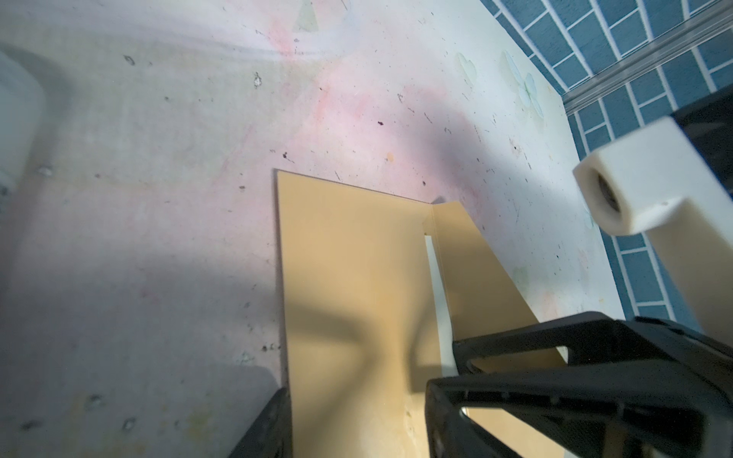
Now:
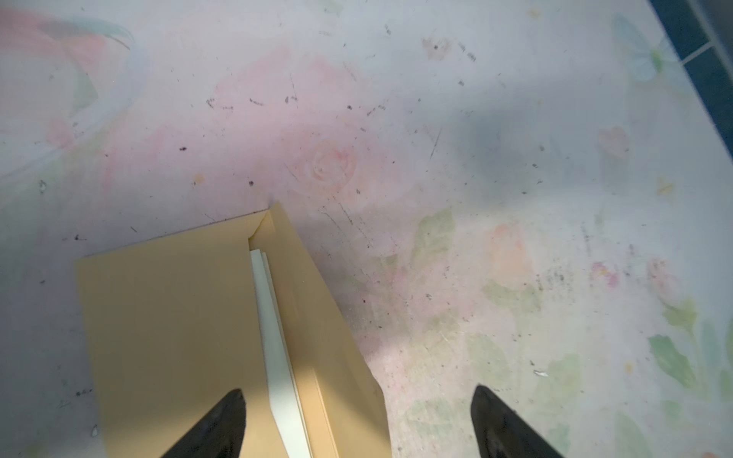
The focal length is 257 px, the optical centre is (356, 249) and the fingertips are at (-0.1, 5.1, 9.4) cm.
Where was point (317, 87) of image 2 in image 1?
[461, 132]
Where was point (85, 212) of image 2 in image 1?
[296, 134]
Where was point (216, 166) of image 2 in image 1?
[402, 154]
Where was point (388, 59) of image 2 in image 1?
[494, 139]
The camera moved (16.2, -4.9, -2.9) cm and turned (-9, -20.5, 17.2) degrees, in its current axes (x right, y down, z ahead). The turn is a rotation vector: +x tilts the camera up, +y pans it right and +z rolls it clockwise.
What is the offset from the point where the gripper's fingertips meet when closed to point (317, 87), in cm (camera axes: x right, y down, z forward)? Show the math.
In image 1: (461, 132)
Lens distortion: small
With the camera's turn undone = (461, 132) rotated by (9, 20.5, -17.2) degrees = (546, -11)
Parallax in x = 546 - 317 = 229 px
Pixels from centre = 546 - 356 = 190 px
Depth = (focal length * move right - pixels from centre * move ahead) / parallax = (257 * 16.2 - 190 * (-2.9)) / 229 = (4163.4 - (-551)) / 229 = 4714.4 / 229 = 20.6 cm
Right of the camera ≈ -3.1 cm
Down from the camera ≈ -12.2 cm
Offset = (right, down, depth) - fingertips = (-3.1, -12.2, 20.6) - (-0.1, 5.1, 9.4) = (-3.0, -17.3, 11.2) cm
Between the fingers? no
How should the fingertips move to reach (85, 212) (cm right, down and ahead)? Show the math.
In image 1: (296, 134)
Lens distortion: small
With the camera's turn undone = (296, 134) rotated by (9, 20.5, -17.2) degrees = (348, 99)
Parallax in x = 348 - 85 = 263 px
Pixels from centre = 348 - 356 = -8 px
Depth = (focal length * move right - pixels from centre * move ahead) / parallax = (257 * 16.2 - (-8) * (-2.9)) / 263 = (4163.4 - 23.2) / 263 = 4140.2 / 263 = 15.7 cm
Right of the camera = (x - centre x) * depth / focal length = (85 - 356) * 15.7 / 257 = -16.6 cm
Down from the camera = (y - centre y) * depth / focal length = (212 - 249) * 15.7 / 257 = -2.3 cm
Offset = (right, down, depth) - fingertips = (-16.6, -2.3, 15.7) - (-0.1, 5.1, 9.4) = (-16.5, -7.4, 6.3) cm
Between the fingers? no
